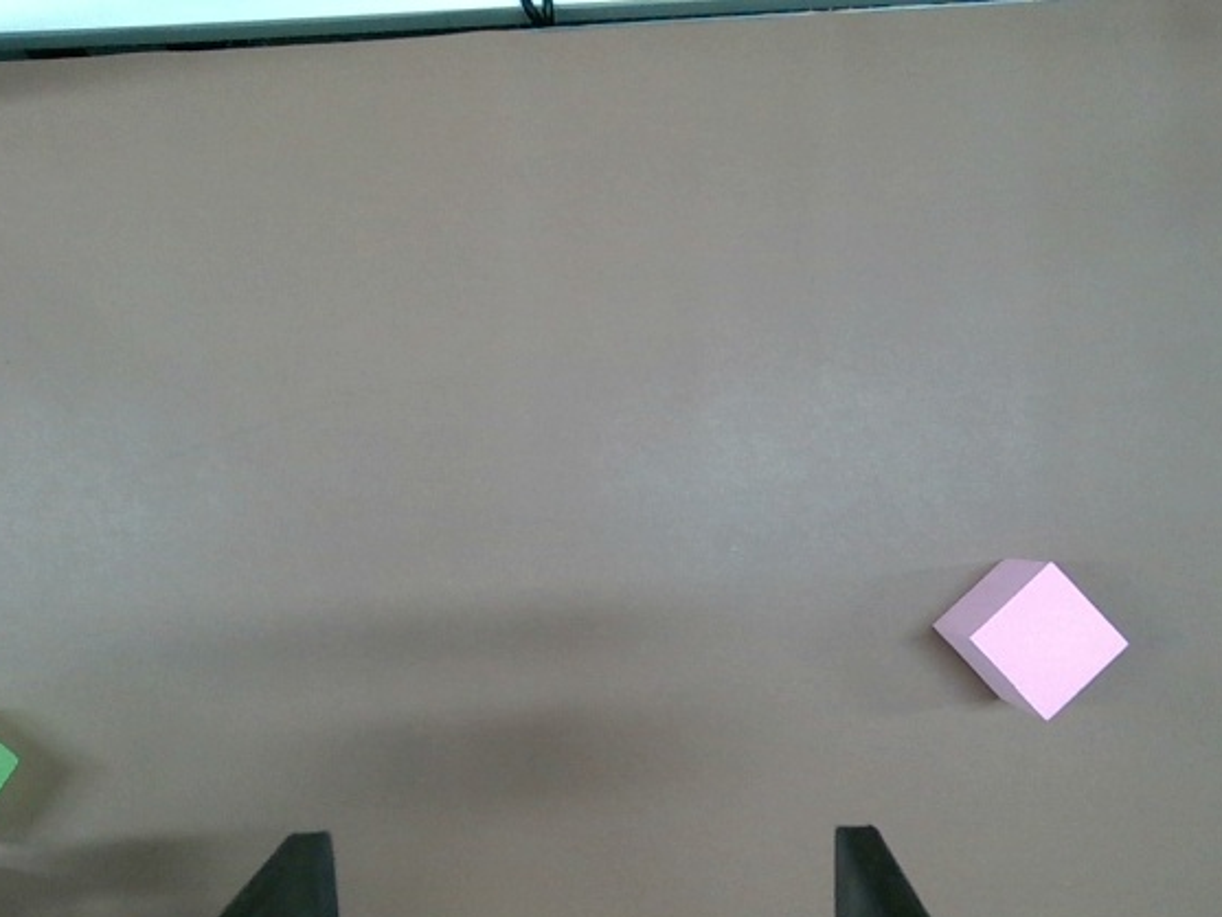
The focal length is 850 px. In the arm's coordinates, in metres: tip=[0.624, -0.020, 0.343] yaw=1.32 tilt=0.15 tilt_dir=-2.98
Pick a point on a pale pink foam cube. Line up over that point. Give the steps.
Pale pink foam cube: at (1025, 626)
Going straight down, the gripper lands at: (655, 639)
Offset right in the image ≈ 0.194 m
Offset up in the image ≈ 0.011 m
Image right, in the arm's axes = (cos(yaw), sin(yaw)) = (cos(1.32), sin(1.32)) = (0.248, 0.969)
Image up, in the arm's axes = (-sin(yaw), cos(yaw)) = (-0.969, 0.248)
Move = offset right × image right + offset up × image up = 0.194 × (0.248, 0.969) + 0.011 × (-0.969, 0.248) = (0.037, 0.191) m
Target = tip + move = (0.624, -0.020) + (0.037, 0.191) = (0.661, 0.171) m
Distance to move = √(0.037² + 0.191²) = 0.195 m
Lined up already (within 0.02 m)? 0.195 ≥ 0.02, so no
